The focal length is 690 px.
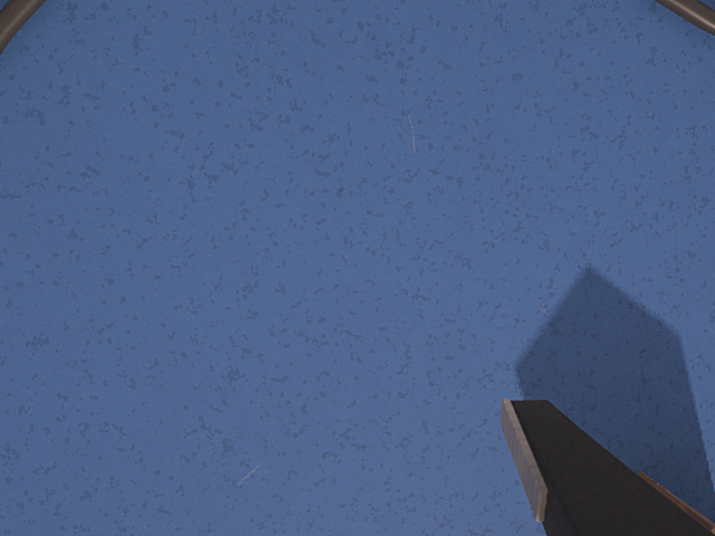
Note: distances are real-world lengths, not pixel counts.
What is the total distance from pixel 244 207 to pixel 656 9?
10.9cm

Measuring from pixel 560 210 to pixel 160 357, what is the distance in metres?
0.102

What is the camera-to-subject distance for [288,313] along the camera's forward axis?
16.4 cm

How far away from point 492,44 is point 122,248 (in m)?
0.098

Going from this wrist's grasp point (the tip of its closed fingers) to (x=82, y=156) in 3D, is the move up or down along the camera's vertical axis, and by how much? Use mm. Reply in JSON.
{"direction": "up", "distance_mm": 51}

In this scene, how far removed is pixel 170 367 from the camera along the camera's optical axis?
0.162 metres

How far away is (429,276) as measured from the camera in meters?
0.167

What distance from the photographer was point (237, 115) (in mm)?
157

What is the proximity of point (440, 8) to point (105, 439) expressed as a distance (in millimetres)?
127

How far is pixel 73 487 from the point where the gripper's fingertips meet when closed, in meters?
0.066

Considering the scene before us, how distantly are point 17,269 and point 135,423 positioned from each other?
44mm

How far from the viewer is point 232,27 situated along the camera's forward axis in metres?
0.155

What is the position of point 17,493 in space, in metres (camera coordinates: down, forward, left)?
(0.052, 0.161, 0.079)

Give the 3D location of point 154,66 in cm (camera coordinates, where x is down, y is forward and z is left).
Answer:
(-4.5, 15.3, 4.5)

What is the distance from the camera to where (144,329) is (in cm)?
16.0

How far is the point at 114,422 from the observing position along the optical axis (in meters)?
0.162

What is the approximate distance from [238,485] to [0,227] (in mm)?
81

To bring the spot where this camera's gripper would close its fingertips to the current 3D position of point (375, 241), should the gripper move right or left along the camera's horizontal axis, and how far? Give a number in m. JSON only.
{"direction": "right", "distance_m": 0.027}

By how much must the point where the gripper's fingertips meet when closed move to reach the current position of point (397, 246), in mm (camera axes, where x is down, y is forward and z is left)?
(-31, 45, -32)

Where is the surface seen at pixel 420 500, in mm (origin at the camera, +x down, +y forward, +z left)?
(58, 174, -16)

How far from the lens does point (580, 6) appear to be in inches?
6.45

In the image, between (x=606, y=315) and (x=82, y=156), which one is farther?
(x=606, y=315)

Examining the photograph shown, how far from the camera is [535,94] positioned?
0.541 ft
